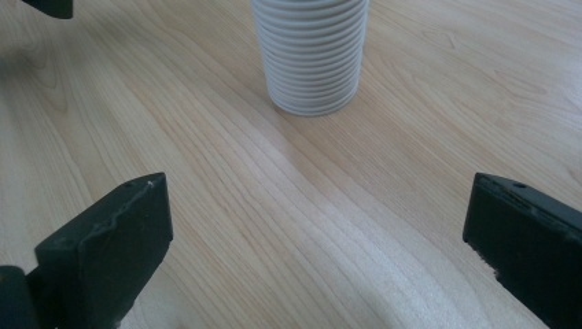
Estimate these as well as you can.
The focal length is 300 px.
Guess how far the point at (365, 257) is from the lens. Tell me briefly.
0.168 metres or so.

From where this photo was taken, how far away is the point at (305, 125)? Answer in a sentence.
The depth is 0.221 metres.

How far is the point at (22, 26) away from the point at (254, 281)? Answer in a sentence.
They're about 0.398 metres apart.

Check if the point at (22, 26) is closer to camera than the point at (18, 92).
No

